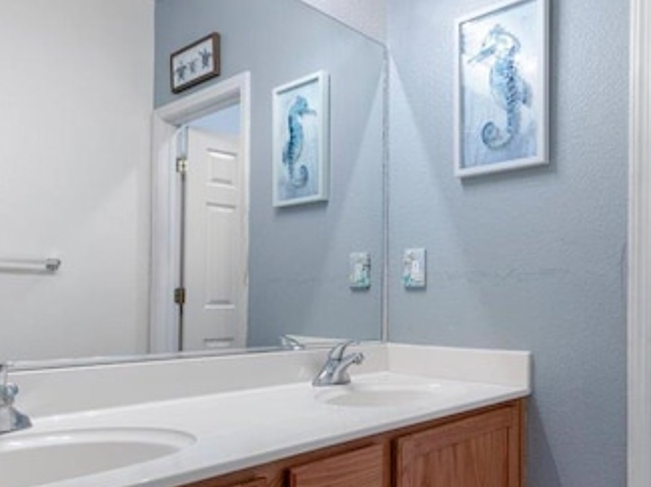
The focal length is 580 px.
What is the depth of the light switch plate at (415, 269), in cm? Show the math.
Endpoints: (414, 248), (414, 290)
Actual size: about 13.6 cm
Apparent size = 290 - 248 = 42 px
Distance from the camera = focal length * actual size / apparent size = 580 * 13.6 / 42 = 187.8 cm
